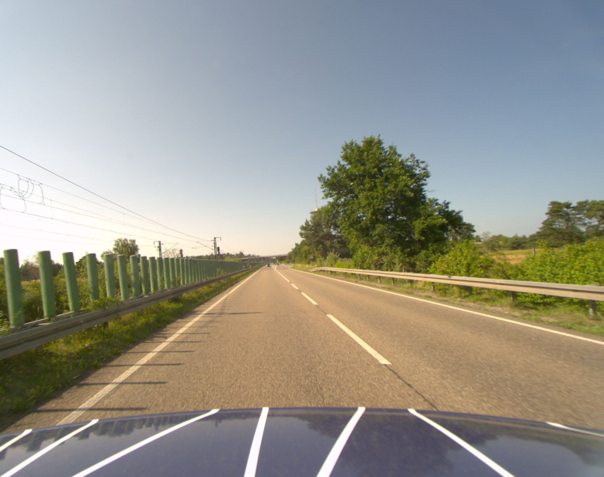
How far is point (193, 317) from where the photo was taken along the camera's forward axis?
8.52 meters

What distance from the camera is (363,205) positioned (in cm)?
2094

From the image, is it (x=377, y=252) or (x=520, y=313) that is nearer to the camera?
(x=520, y=313)

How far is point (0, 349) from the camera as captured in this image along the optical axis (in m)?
3.30

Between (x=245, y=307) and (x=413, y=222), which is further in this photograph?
(x=413, y=222)

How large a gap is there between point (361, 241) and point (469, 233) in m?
71.7

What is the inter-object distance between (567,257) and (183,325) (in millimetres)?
11390

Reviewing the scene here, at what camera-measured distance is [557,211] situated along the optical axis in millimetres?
81364

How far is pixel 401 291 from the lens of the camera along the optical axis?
48.0ft

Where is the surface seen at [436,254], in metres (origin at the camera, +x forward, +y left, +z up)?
(20.43, -8.80, -1.16)

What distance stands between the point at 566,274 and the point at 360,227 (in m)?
17.9

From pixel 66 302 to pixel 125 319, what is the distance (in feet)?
5.18

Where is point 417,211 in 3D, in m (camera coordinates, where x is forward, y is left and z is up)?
(21.81, -8.00, 1.80)

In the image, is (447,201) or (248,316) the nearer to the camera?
(248,316)

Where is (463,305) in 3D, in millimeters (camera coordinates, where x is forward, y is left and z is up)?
(10283, -5390, -2329)

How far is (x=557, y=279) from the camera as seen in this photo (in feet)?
30.8

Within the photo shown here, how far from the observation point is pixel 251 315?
347 inches

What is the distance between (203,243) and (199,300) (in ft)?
190

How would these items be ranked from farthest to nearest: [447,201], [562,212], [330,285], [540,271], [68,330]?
[562,212]
[447,201]
[330,285]
[540,271]
[68,330]

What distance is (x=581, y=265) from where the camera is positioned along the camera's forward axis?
29.8ft

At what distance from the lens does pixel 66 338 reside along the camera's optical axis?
14.2 ft

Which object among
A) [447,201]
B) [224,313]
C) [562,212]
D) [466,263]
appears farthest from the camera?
[562,212]

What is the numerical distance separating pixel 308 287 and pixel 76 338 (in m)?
13.8
